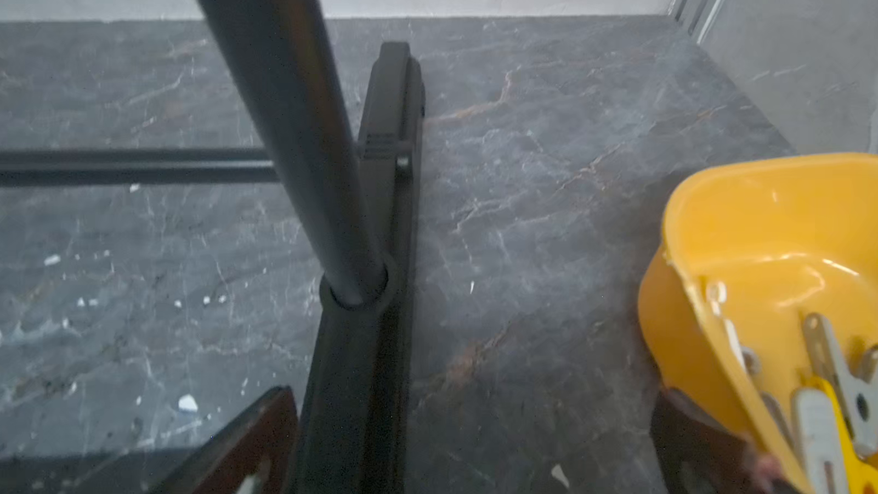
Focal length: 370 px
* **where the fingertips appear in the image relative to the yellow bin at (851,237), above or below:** below
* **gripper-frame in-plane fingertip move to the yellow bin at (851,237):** 20.3 cm to the right, 2.3 cm down
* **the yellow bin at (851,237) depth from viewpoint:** 20.2 cm
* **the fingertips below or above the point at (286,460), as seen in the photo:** above
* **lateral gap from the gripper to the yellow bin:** 20.3 cm to the right
